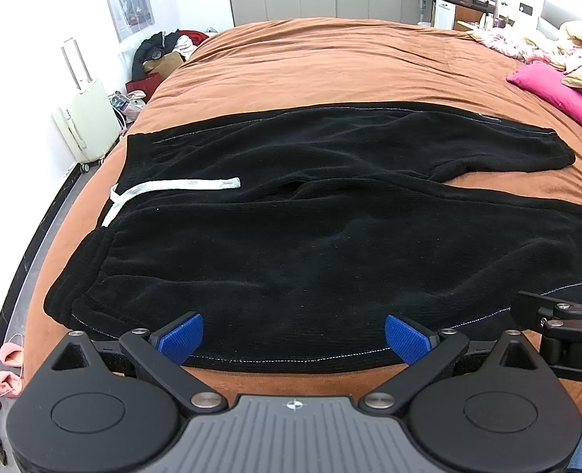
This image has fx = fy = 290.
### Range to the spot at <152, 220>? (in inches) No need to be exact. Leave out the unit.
15

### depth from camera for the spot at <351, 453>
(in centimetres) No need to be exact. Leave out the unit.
5

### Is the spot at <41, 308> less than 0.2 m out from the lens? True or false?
false

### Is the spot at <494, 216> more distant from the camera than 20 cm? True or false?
true

